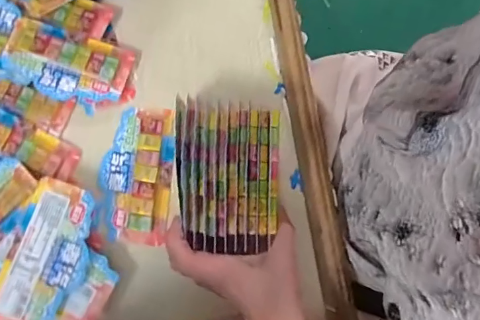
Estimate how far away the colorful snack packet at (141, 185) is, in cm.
44.6
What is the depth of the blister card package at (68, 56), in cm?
46.4
